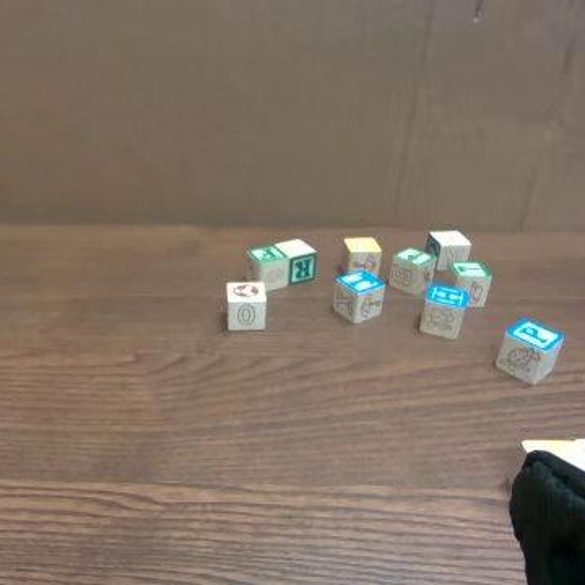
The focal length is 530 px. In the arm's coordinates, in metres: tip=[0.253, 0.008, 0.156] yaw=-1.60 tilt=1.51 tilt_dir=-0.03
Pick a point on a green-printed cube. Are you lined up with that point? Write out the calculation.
Green-printed cube: pixel (473, 277)
Where the gripper would land, going straight down: below the picture
Offset right in the picture ≈ 0.209 m
Offset up in the picture ≈ 0.331 m
Picture right, in the arm's axes = (cos(yaw), sin(yaw)) = (cos(-1.60), sin(-1.60)) = (-0.029, -1.000)
Picture up, in the arm's axes = (-sin(yaw), cos(yaw)) = (1.000, -0.029)
Move = offset right · picture right + offset up · picture up = 0.209 · (-0.029, -1.000) + 0.331 · (1.000, -0.029) = (0.325, -0.219) m
New position = tip + move = (0.253, 0.008) + (0.325, -0.219) = (0.578, -0.211) m
Length of the move = √(0.325² + (-0.219)²) = 0.392 m
Lined up (within 0.02 m)? 0.392 ≥ 0.02, so no
